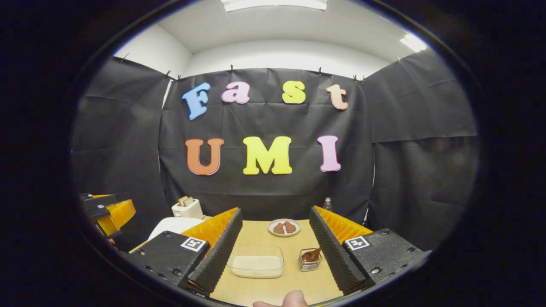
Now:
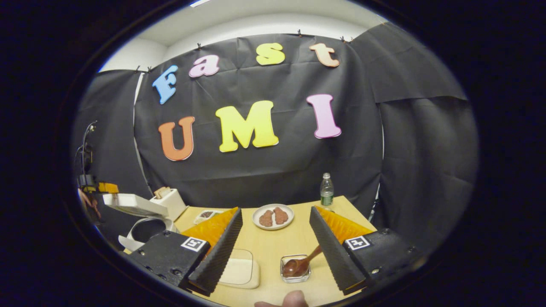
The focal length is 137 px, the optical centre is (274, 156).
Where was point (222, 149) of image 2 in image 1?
[245, 172]
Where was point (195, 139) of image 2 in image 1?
[222, 159]
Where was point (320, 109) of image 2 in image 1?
[327, 148]
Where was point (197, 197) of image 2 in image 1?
[215, 208]
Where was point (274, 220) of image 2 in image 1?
[285, 230]
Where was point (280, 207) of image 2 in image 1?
[289, 221]
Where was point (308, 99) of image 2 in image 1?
[318, 139]
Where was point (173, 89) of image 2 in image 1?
[204, 108]
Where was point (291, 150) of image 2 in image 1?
[301, 179]
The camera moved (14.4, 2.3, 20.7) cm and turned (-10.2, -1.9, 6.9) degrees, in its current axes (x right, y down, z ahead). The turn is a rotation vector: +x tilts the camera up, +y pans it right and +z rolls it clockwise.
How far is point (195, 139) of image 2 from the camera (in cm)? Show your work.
Same point in image 1: (222, 159)
Lens distortion: too large to triangulate
Depth by eye ≈ 77.4 cm
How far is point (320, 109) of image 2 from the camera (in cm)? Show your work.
Same point in image 1: (327, 148)
Lens distortion: too large to triangulate
Depth by eye ≈ 76.6 cm
